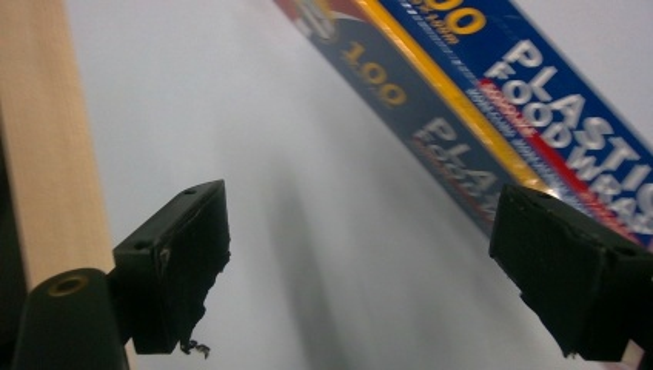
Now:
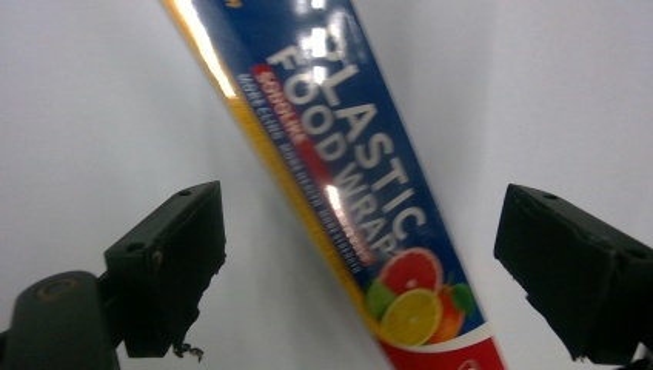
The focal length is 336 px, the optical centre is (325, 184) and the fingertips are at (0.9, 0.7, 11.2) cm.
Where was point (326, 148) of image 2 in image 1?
[552, 137]
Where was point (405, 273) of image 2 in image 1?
out of view
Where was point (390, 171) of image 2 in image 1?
[617, 150]
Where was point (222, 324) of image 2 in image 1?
out of view
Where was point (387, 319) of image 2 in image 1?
out of view
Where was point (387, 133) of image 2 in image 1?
[600, 116]
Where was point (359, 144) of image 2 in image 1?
[580, 129]
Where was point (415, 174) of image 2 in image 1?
[642, 151]
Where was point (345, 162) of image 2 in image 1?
[570, 147]
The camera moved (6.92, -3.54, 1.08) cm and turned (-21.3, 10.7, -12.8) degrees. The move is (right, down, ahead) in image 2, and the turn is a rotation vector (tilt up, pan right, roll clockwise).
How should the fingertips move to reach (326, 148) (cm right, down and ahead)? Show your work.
Match in image 1: (552, 137)
Lens distortion: small
With the camera's turn undone = (552, 137) rotated by (21.3, -10.7, 12.8) degrees = (504, 57)
Parallax in x = 504 - 326 = 178 px
Pixels from centre = 504 - 325 = 179 px
Depth = (focal length * move right - pixels from centre * move ahead) / parallax = (336 * 6.92 - 179 * 1.08) / 178 = (2325.12 - 193.32) / 178 = 2131.8 / 178 = 12.0 cm
Right of the camera = (x - centre x) * depth / focal length = (326 - 325) * 12.0 / 336 = 0.0 cm
Down from the camera = (y - centre y) * depth / focal length = (148 - 184) * 12.0 / 336 = -1.3 cm
From the fingertips = (right, down, depth) - fingertips = (0.0, -1.3, 12.0) - (0.9, 0.7, 11.2) = (-0.9, -2.0, 0.8) cm
Between the fingers? maybe
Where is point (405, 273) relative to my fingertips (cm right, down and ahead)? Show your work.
Match in image 1: out of view, so can't triangulate
Depth ~ 14.3 cm
Right of the camera = (x - centre x) * depth / focal length = (405 - 325) * 14.3 / 336 = 3.4 cm
Down from the camera = (y - centre y) * depth / focal length = (273 - 184) * 14.3 / 336 = 3.8 cm
From the fingertips = (right, down, depth) - fingertips = (3.4, 3.8, 14.3) - (0.9, 0.7, 11.2) = (2.5, 3.1, 3.1) cm
Between the fingers? no
